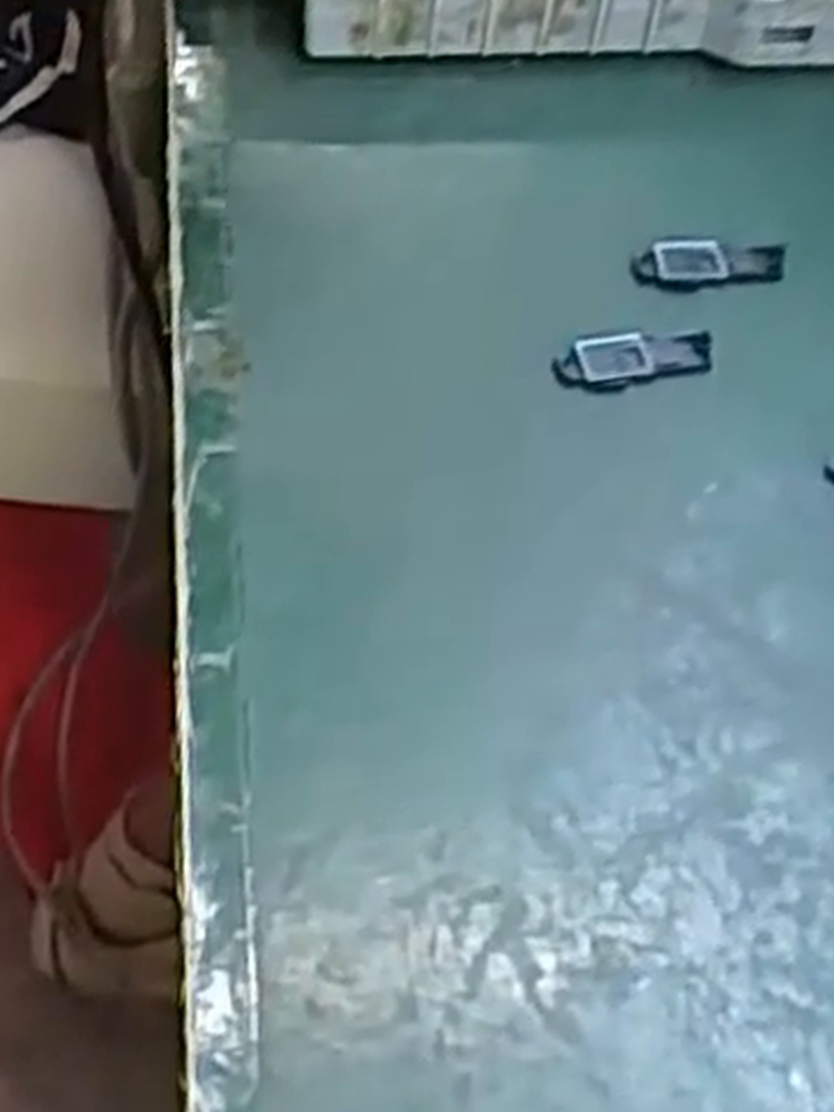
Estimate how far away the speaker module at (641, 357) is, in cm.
41.7
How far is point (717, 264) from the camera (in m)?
0.436
